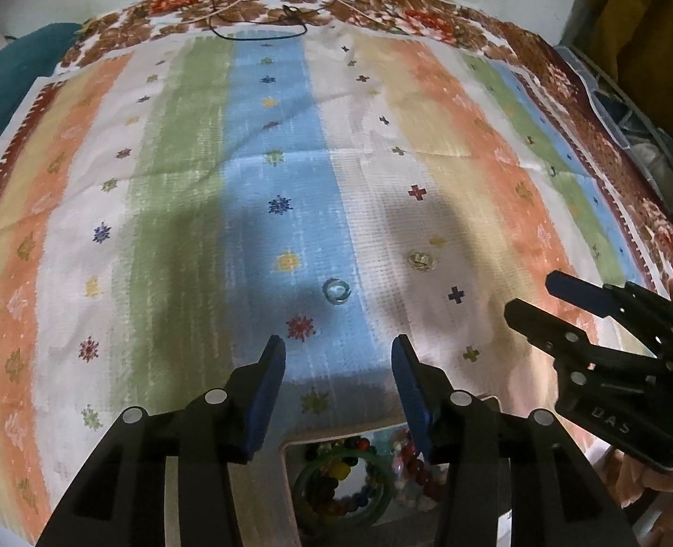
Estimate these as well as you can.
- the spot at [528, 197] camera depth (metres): 0.341
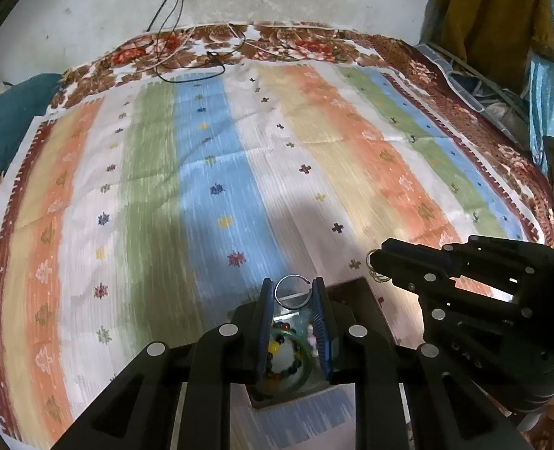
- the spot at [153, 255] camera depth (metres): 0.276
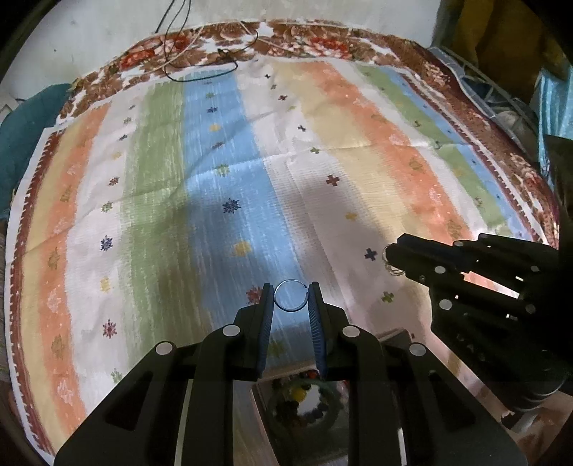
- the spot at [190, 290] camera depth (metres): 0.218
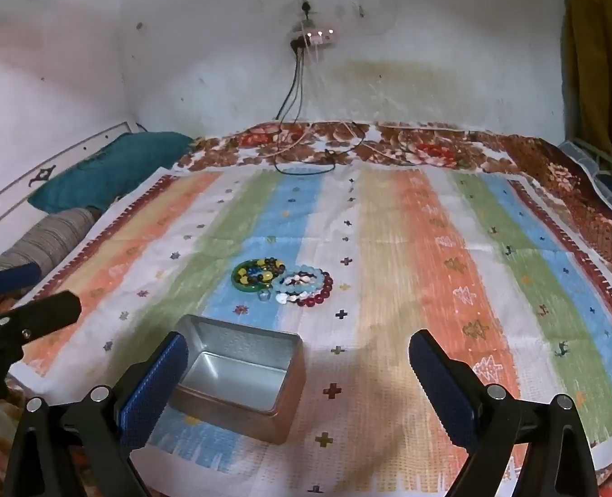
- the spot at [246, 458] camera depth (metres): 0.202
